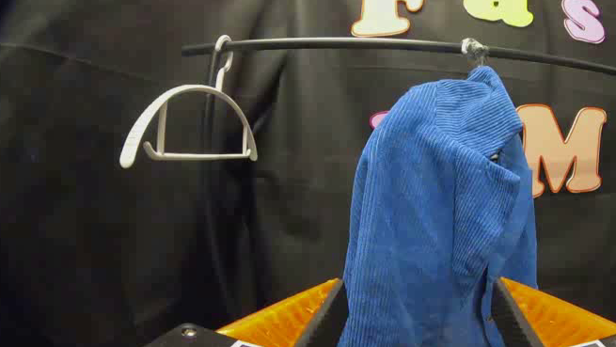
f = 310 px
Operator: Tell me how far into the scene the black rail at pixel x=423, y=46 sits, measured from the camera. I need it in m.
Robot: The camera is 0.344 m from the black rail at pixel x=423, y=46.
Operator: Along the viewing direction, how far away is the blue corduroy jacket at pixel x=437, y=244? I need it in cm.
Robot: Looks like 24.9 cm.
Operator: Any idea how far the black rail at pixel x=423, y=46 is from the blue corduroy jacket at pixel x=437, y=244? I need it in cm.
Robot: It's about 28.8 cm.
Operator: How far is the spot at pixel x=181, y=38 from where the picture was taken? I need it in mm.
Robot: 456 mm or so.
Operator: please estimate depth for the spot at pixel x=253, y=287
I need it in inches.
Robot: 30.8 in.
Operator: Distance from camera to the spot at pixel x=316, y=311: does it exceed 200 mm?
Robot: nope
